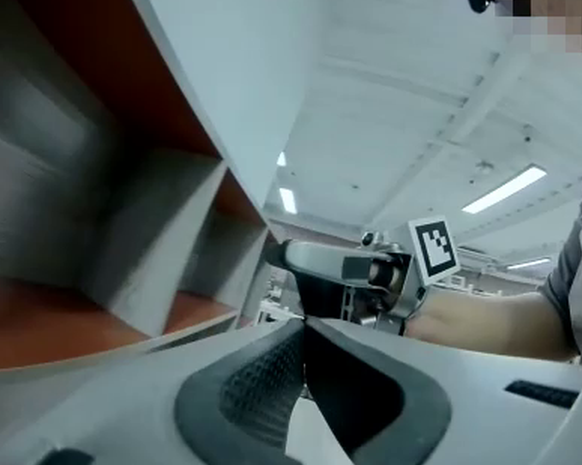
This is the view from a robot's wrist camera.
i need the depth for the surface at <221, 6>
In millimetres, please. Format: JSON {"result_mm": 279}
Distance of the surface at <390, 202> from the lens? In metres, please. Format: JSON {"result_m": 3.472}
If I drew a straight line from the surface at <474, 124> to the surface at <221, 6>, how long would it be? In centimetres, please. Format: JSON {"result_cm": 207.1}
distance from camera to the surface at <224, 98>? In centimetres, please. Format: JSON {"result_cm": 41.4}
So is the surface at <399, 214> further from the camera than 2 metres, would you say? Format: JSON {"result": true}
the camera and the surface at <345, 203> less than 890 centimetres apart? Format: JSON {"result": true}
